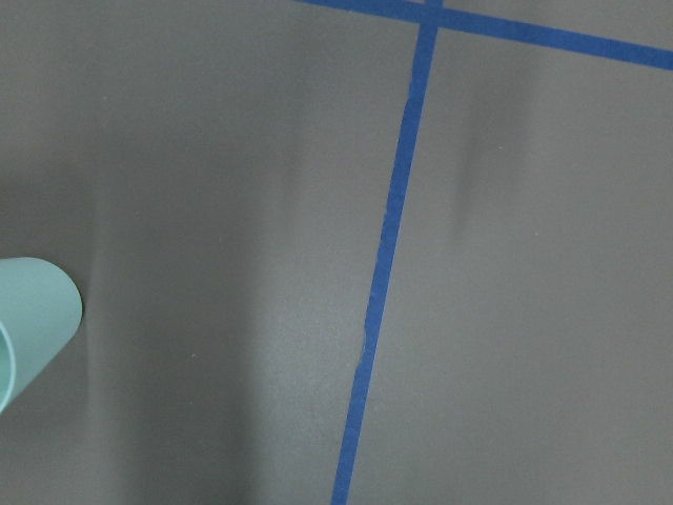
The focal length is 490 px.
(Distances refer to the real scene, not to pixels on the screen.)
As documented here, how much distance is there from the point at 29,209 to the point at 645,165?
1.159ft

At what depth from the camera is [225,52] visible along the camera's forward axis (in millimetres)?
263

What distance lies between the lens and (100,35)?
10.22 inches

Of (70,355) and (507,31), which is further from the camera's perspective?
(70,355)

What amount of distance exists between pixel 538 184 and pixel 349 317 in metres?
0.135

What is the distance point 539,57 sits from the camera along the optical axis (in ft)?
0.878

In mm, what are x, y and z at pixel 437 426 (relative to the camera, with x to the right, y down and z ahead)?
(64, 111, 305)

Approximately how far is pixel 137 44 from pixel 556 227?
25.7 centimetres

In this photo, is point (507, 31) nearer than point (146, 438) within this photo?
Yes

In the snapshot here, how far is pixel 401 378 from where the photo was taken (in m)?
0.299

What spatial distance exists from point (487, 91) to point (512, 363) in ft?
0.535

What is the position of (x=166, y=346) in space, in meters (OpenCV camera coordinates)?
(-0.102, 0.058, 0.291)

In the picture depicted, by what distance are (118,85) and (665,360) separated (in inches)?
14.27

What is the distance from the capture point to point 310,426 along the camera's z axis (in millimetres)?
303

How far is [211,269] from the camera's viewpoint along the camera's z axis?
0.932 feet

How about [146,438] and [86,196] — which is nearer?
[86,196]

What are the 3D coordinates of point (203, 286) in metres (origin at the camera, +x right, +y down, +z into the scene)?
(-0.078, 0.021, 0.285)

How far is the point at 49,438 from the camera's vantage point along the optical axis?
0.982 feet

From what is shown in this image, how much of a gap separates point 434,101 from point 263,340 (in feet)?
0.560

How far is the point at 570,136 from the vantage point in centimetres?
27.6

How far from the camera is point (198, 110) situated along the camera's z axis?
26.8 cm
